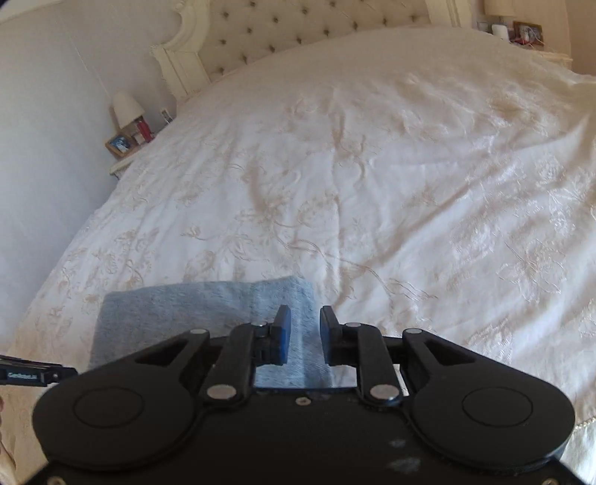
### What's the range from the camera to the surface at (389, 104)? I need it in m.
0.532 meters

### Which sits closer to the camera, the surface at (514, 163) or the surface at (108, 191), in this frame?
the surface at (514, 163)

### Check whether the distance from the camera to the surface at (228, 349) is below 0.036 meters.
no

